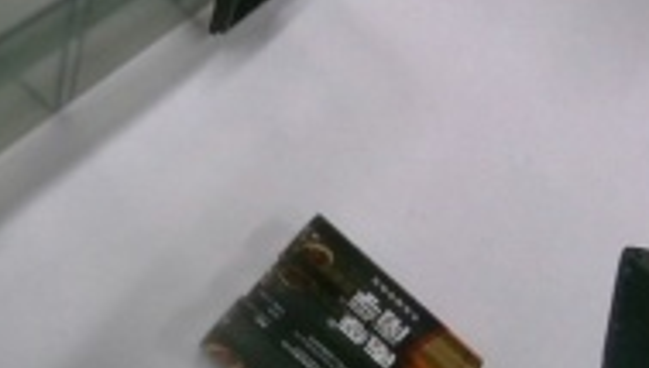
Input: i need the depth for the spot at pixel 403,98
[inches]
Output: The depth is 8.5 inches.
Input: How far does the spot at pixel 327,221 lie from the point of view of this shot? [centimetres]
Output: That's 18.5 centimetres.
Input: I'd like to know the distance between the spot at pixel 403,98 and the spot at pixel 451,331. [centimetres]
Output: That's roughly 7.4 centimetres.
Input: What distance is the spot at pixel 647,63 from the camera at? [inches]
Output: 10.6 inches or so.
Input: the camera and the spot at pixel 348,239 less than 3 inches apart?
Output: no
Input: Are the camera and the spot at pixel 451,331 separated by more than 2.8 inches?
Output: yes
